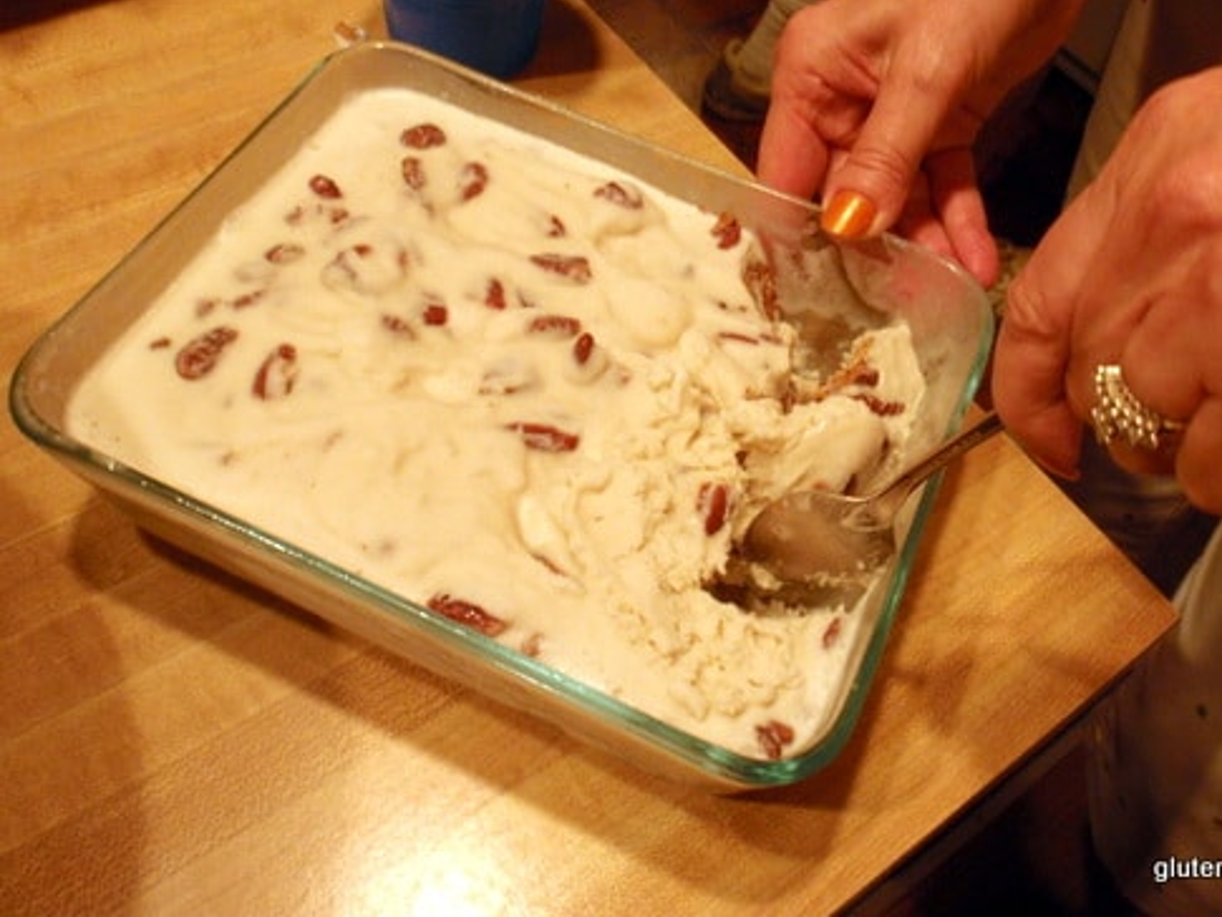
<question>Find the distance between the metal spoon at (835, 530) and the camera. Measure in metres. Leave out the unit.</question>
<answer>0.478</answer>
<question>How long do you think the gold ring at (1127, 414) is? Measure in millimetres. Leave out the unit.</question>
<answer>21</answer>
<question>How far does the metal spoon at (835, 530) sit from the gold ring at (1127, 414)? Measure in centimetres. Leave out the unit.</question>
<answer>9.2</answer>
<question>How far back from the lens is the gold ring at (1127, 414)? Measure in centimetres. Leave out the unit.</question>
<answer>42.2</answer>
